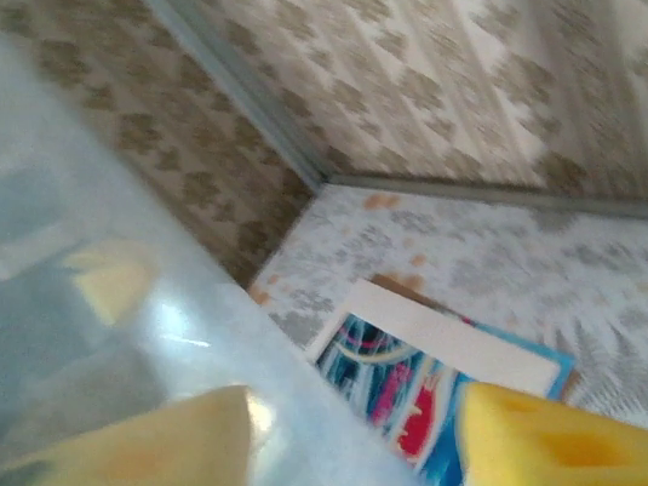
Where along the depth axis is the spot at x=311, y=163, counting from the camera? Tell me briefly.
About 923 mm.
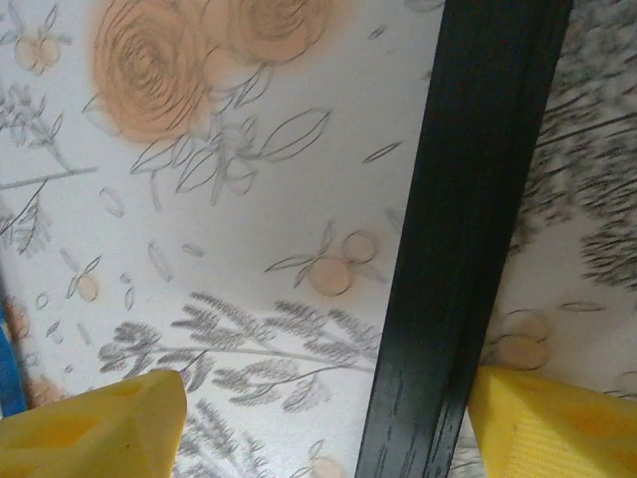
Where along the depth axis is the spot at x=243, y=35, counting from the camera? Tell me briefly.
About 96 mm.
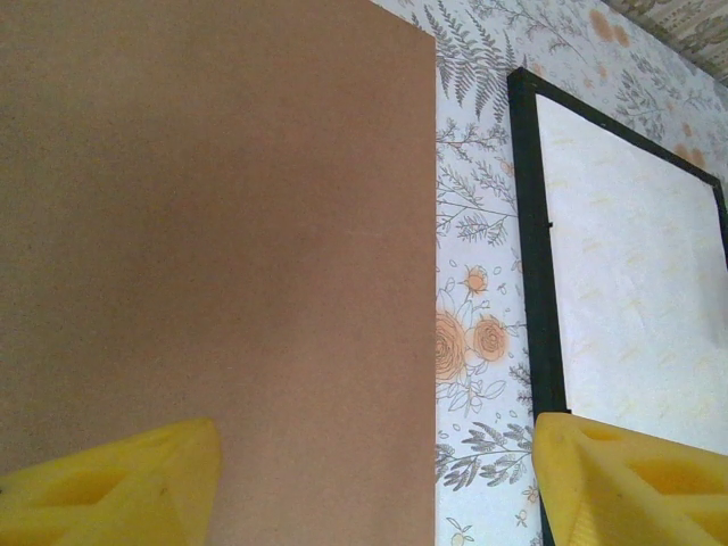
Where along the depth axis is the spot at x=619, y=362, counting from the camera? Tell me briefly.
About 349 mm.
